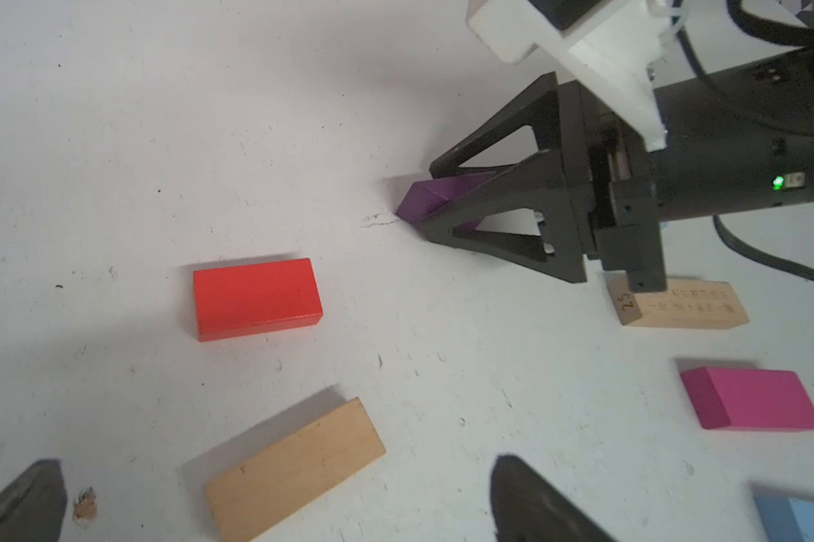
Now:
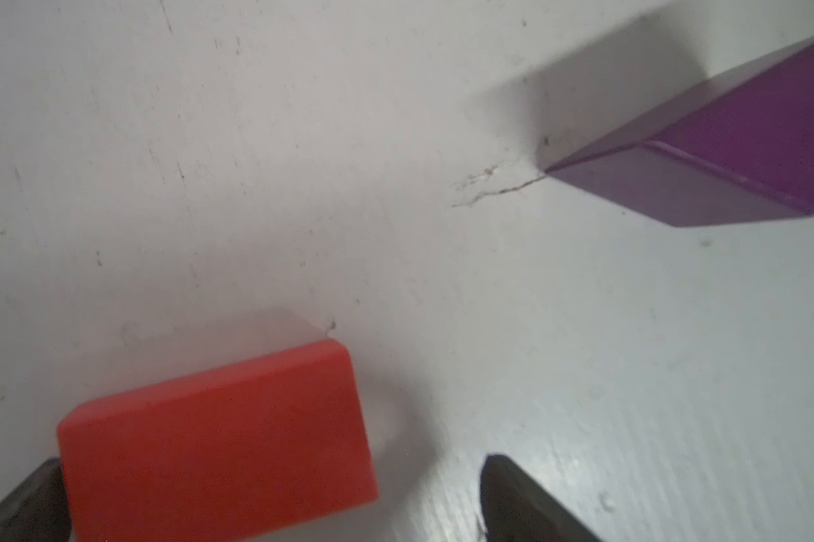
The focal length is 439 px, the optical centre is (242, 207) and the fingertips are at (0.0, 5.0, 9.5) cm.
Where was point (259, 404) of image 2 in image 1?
[275, 268]
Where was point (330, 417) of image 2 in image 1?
[302, 280]
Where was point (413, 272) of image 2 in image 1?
[344, 249]
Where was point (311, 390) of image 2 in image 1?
[297, 267]
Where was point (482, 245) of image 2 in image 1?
[374, 242]
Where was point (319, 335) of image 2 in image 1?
[302, 265]
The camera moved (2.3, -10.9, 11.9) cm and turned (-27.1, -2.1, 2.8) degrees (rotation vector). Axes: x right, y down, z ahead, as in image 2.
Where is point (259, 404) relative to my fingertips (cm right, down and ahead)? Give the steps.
Match in image 1: (275, 268)
Lens distortion: small
Corrected for the turn = (275, 268) rotated by (27.1, 2.1, -2.8) degrees = (291, 52)
Disparity in y = 52 - 404 = -352 px
Pixels from centre = 52 - 207 = -155 px
Depth = (focal length * move down - pixels from centre * move ahead) / disparity = (439 * (-10.9) - (-155) * 11.9) / (-352) = (-4785.1 - (-1844.5)) / (-352) = -2940.6 / (-352) = 8.4 cm
Right of the camera ~ 0.3 cm
Down from the camera ~ 3.5 cm
Offset = (right, down, depth) - fingertips = (0.3, 3.5, 8.4) - (0.0, 5.0, 9.5) = (0.3, -1.5, -1.1) cm
If I closed now, would that point be between the fingertips? no
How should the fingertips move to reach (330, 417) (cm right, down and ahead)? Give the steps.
Match in image 1: (302, 280)
Lens distortion: small
Corrected for the turn = (302, 280) rotated by (27.1, 2.1, -2.8) degrees = (320, 63)
Disparity in y = 63 - 417 = -354 px
Pixels from centre = 63 - 207 = -144 px
Depth = (focal length * move down - pixels from centre * move ahead) / disparity = (439 * (-10.9) - (-144) * 11.9) / (-354) = (-4785.1 - (-1713.6)) / (-354) = -3071.5 / (-354) = 8.7 cm
Right of the camera ~ 1.7 cm
Down from the camera ~ 3.9 cm
Offset = (right, down, depth) - fingertips = (1.7, 3.9, 8.7) - (0.0, 5.0, 9.5) = (1.7, -1.1, -0.8) cm
If I closed now, would that point be between the fingertips? maybe
